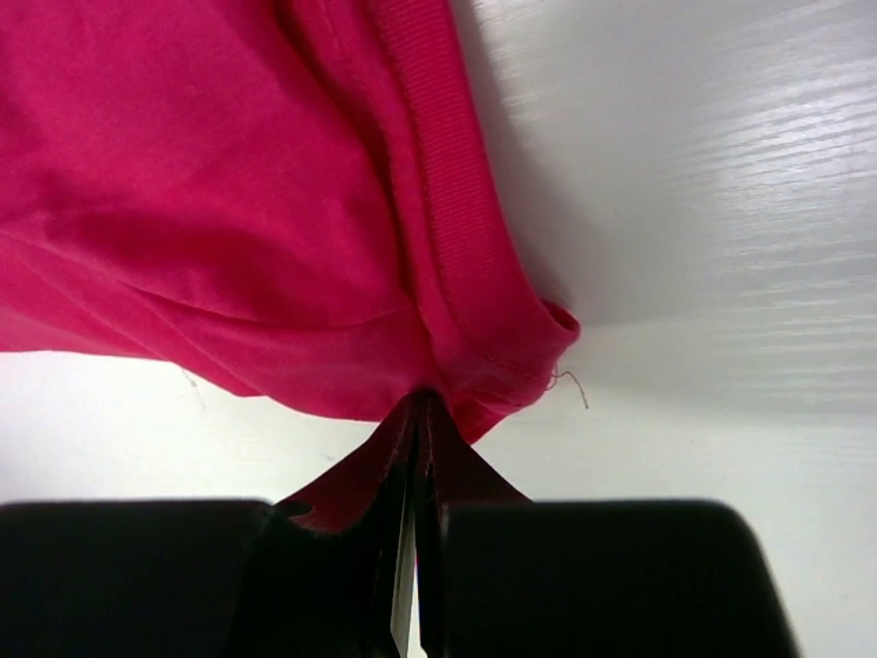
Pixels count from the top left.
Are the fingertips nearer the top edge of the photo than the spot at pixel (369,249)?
no

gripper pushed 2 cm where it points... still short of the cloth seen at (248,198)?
yes

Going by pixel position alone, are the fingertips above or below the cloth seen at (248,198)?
below

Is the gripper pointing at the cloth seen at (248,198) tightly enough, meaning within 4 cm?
no

